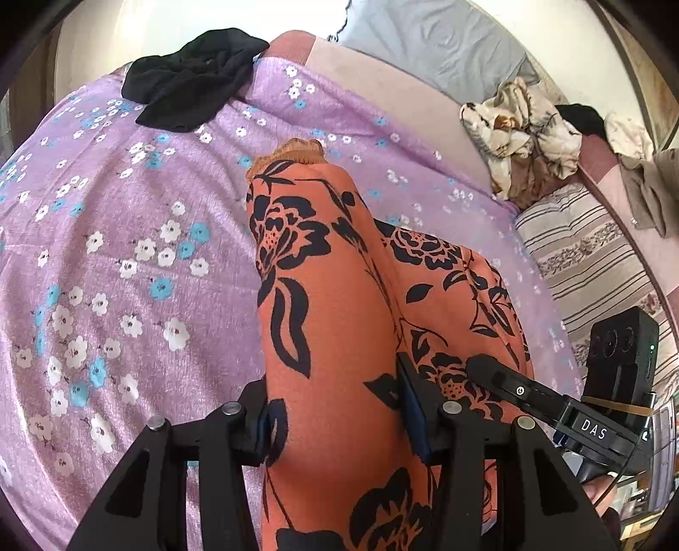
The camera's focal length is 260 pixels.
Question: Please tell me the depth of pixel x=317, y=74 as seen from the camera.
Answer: 43.6 cm

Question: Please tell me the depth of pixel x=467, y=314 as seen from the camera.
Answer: 16.3 cm

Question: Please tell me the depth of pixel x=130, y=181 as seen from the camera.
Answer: 24.0 cm

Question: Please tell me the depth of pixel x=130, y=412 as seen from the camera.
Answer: 13.3 cm

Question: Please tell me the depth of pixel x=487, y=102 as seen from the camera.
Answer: 55.6 cm

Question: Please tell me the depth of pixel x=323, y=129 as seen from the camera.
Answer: 49.6 cm

